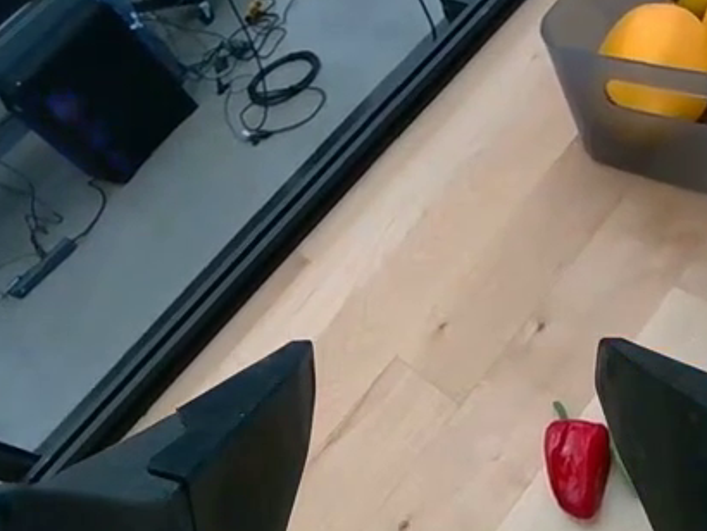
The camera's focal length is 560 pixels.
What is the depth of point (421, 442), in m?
0.266
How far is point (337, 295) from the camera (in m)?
0.333
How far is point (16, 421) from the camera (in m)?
1.659
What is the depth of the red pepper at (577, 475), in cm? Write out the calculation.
True span ≈ 3.7 cm
Edge pixels: (577, 419), (577, 519)
Span in pixels = 519 − 419 = 100 px
Distance = focal length × true span / span in pixels = 560 × 3.7 / 100 = 20.7 cm
